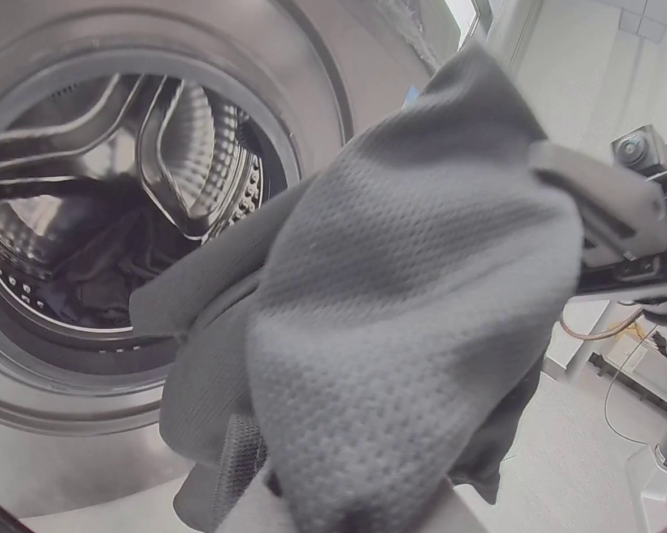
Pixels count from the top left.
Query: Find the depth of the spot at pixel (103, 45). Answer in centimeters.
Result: 11.4
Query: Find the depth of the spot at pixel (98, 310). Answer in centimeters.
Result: 30.9
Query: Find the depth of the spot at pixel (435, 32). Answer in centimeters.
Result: 26.7
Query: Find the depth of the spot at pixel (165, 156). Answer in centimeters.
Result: 42.5
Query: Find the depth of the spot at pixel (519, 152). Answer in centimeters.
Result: 7.5
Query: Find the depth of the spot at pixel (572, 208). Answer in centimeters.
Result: 6.5
